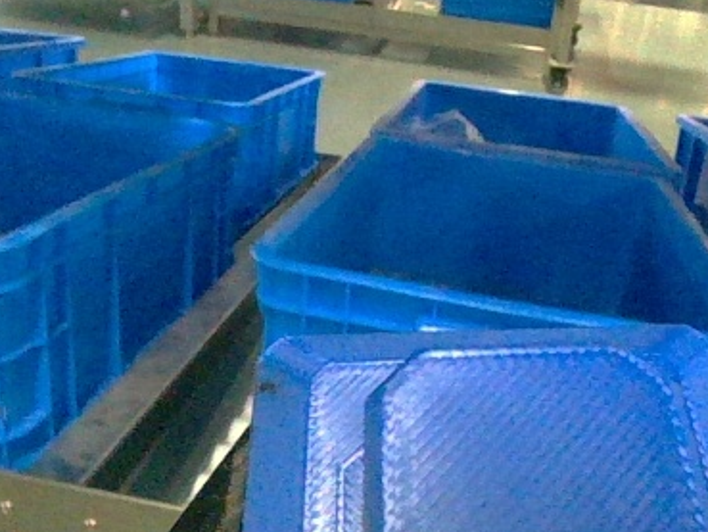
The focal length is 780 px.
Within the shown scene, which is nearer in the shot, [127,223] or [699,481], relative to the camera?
[699,481]

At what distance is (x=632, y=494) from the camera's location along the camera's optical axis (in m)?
0.06

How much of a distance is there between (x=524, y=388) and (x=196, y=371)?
2.021 ft

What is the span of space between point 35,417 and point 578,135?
0.98m

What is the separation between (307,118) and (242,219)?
338 millimetres

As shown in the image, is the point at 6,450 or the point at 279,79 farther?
the point at 279,79

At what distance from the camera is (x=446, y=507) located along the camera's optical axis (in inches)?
2.44

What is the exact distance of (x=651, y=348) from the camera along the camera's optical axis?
67 mm

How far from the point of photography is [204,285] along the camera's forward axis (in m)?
0.79

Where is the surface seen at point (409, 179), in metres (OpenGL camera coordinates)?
(0.062, 0.096, -0.856)

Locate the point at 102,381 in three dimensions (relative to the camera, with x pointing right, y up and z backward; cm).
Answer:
(-19.1, -8.8, -60.4)

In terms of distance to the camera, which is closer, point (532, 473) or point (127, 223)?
point (532, 473)

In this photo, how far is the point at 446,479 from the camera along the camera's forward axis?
0.06m

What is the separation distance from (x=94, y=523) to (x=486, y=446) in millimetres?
484

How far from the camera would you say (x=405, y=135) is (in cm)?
85.7

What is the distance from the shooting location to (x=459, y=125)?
3.473ft

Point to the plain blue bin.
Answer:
[515, 256]

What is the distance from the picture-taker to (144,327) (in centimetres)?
66.2
